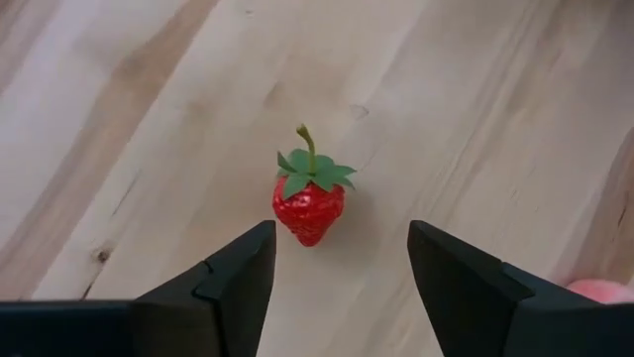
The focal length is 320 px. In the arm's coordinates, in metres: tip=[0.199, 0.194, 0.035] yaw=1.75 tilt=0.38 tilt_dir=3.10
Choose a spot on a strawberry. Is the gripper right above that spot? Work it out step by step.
Strawberry: pixel (308, 202)
Where the gripper would land: (336, 226)
Gap right in the image: about -0.012 m
Gap up in the image: about 0.011 m
Image right, in the arm's axes = (cos(yaw), sin(yaw)) = (cos(1.75), sin(1.75)) = (-0.178, 0.984)
Image up, in the arm's axes = (-sin(yaw), cos(yaw)) = (-0.984, -0.178)
Move = gap right * image right + gap up * image up = -0.012 * (-0.178, 0.984) + 0.011 * (-0.984, -0.178) = (-0.009, -0.014) m
Goal = tip + move = (0.199, 0.194) + (-0.009, -0.014) = (0.190, 0.180) m
Length of the move = sqrt((-0.009)^2 + (-0.014)^2) = 0.017 m
Lined up (within 0.02 m)? 0.017 < 0.02, so yes
